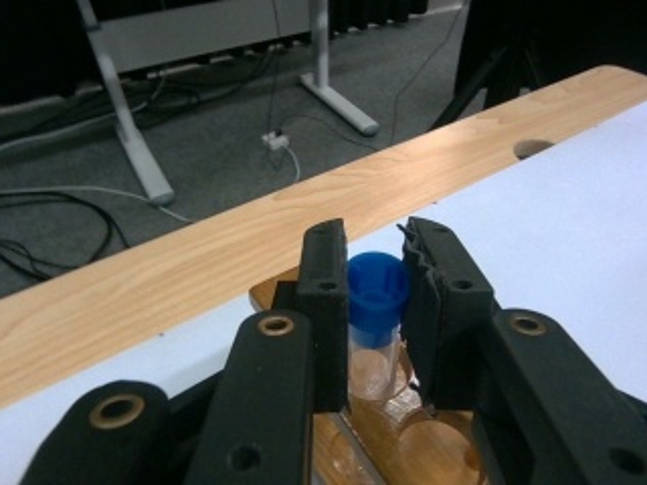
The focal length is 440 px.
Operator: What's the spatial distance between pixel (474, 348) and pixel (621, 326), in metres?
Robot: Around 0.213 metres, point to point.
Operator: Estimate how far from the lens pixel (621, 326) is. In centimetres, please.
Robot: Around 23.6 centimetres.
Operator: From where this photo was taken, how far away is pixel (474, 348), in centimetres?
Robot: Close to 7.6 centimetres.
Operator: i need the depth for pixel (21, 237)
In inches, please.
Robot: That's 47.6 inches.
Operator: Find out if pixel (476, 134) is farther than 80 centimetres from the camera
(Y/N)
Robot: N
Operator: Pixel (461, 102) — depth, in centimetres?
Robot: Somewhere near 142.0 centimetres.
